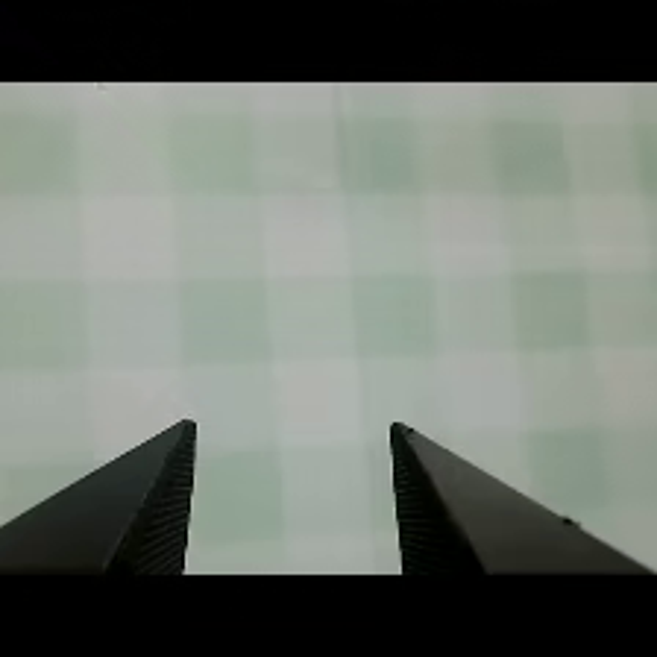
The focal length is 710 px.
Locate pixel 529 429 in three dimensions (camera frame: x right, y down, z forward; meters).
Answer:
(0.104, 0.042, 0.329)

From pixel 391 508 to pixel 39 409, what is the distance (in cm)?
15.6

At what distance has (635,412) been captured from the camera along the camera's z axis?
1.113ft

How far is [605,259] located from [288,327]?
0.161 meters

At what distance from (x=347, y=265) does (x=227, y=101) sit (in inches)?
3.63

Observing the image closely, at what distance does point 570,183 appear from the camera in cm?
34.6

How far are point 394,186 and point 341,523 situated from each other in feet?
0.511

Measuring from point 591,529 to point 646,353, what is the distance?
90mm

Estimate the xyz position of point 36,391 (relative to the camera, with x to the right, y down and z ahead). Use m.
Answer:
(-0.111, 0.021, 0.291)

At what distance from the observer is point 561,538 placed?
3.02 inches

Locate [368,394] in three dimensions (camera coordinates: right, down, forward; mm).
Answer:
(28, 25, 317)

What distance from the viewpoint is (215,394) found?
1.000 ft

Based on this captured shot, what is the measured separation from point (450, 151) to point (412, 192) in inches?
1.13

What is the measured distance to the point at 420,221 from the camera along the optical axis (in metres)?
0.330

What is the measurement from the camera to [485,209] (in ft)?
1.103

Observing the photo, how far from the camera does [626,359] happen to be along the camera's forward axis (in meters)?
0.342

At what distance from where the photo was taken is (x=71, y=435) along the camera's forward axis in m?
0.292

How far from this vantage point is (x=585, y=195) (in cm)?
34.6
